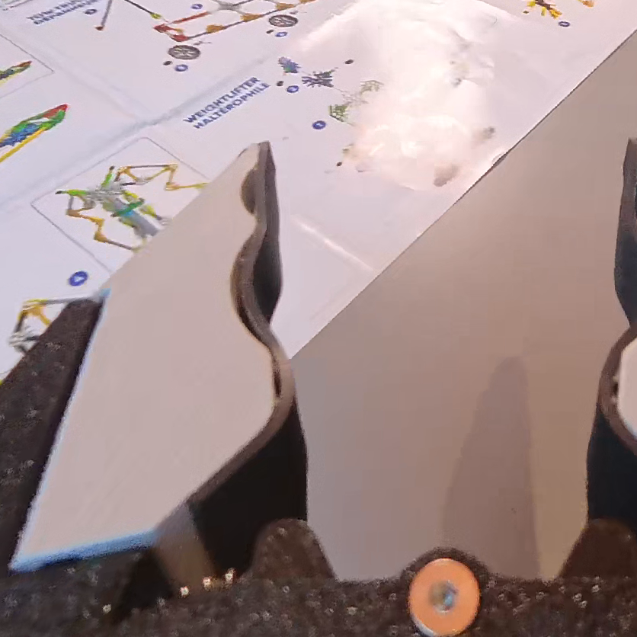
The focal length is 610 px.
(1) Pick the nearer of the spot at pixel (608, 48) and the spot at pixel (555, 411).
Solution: spot at pixel (555, 411)
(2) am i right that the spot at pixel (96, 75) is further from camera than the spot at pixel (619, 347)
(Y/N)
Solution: Y
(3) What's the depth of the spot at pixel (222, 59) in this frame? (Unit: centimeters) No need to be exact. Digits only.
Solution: 33
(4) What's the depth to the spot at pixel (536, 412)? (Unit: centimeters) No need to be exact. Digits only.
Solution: 20
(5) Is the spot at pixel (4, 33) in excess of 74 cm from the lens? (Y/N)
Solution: N
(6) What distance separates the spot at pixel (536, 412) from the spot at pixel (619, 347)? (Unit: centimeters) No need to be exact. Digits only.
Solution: 12
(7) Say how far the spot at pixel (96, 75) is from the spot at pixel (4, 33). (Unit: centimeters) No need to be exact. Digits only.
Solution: 7
